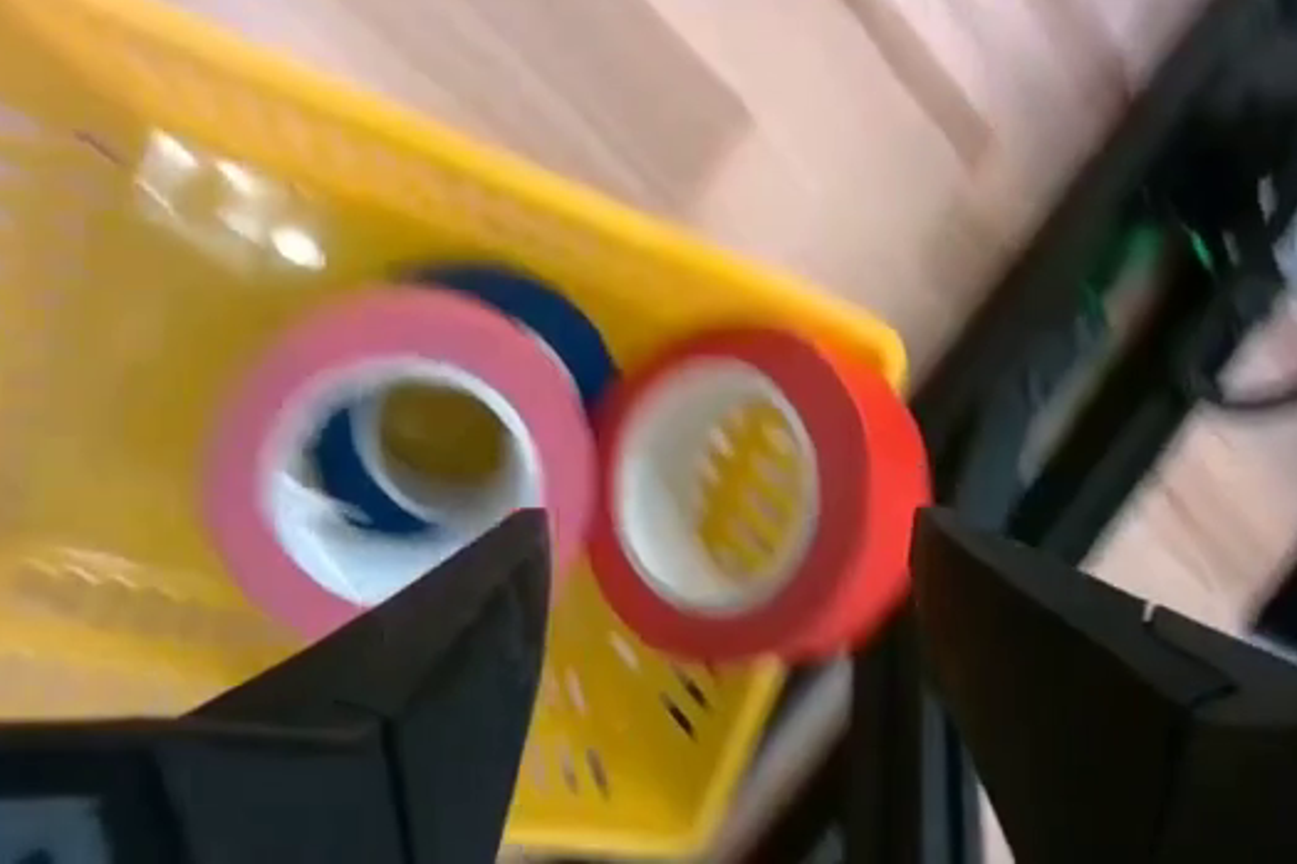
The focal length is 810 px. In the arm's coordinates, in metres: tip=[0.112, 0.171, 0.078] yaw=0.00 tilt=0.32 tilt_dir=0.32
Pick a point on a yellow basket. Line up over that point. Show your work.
Yellow basket: at (60, 271)
Going straight down, the gripper lands at: (646, 447)
Gap right in the image ~ -0.105 m
Gap up in the image ~ 0.034 m
Image right, in the arm's axes = (cos(yaw), sin(yaw)) = (cos(0.00), sin(0.00)) = (1.000, 0.000)
Image up, in the arm's axes = (-sin(yaw), cos(yaw)) = (0.000, 1.000)
Move = gap right * image right + gap up * image up = -0.105 * (1.000, 0.000) + 0.034 * (0.000, 1.000) = (-0.105, 0.034) m
New position = tip + move = (0.112, 0.171) + (-0.105, 0.034) = (0.007, 0.205) m
Distance to move = sqrt((-0.105)**2 + 0.034**2) = 0.110 m
Lined up before moving (within 0.02 m)? 0.110 >= 0.02, so no
